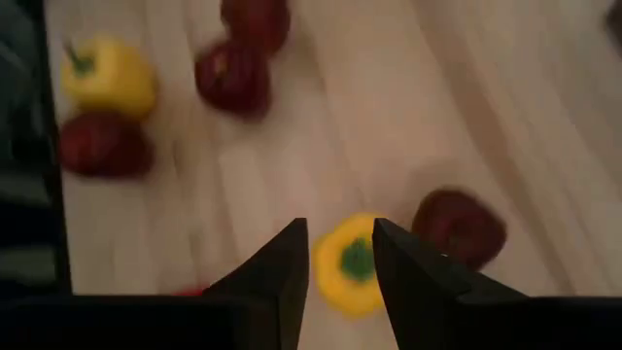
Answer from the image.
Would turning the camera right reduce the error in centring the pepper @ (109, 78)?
No

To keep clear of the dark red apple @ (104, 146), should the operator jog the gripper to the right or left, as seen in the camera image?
Right

